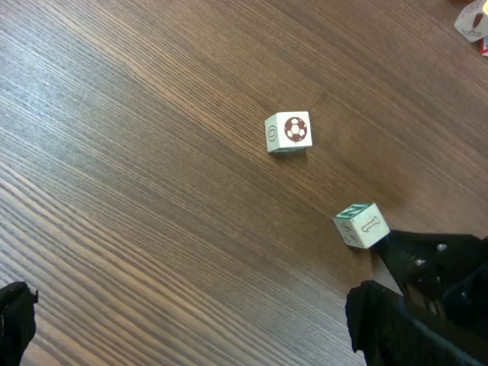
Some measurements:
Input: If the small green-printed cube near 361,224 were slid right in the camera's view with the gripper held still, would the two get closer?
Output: no
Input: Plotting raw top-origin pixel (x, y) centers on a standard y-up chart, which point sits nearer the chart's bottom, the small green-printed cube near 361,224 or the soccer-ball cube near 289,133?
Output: the soccer-ball cube
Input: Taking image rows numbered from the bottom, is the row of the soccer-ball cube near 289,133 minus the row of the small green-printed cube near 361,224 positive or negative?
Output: positive
